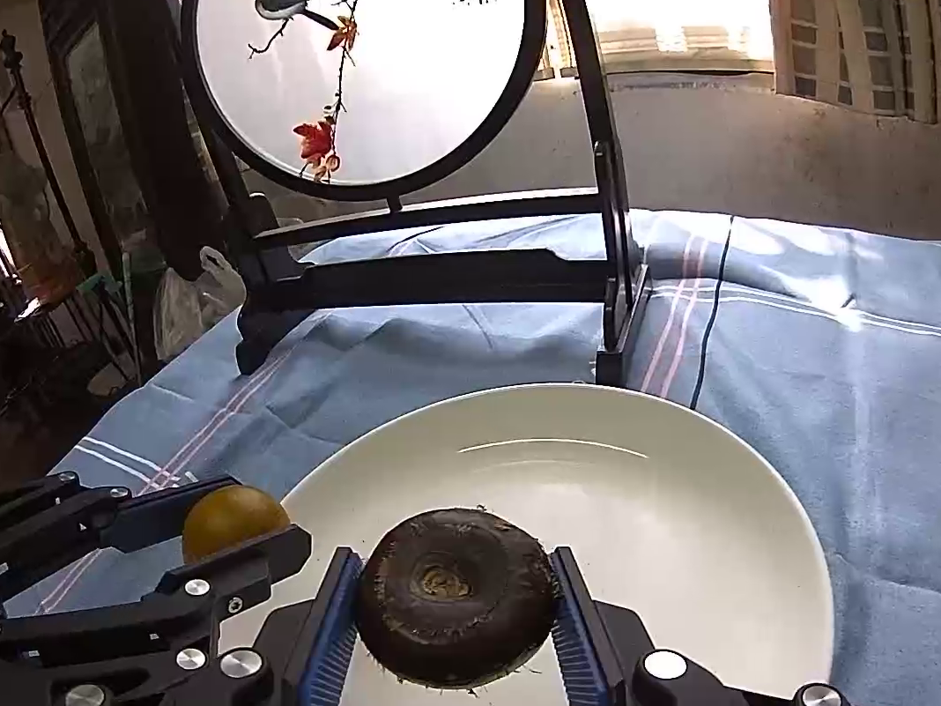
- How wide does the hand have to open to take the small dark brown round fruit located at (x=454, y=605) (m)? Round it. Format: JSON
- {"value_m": 0.04}
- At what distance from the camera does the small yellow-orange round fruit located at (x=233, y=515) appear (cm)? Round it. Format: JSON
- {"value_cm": 17}
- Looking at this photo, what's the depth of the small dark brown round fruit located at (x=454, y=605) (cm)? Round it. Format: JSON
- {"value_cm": 10}
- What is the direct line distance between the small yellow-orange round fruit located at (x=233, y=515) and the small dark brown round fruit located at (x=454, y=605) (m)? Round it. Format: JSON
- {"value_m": 0.10}
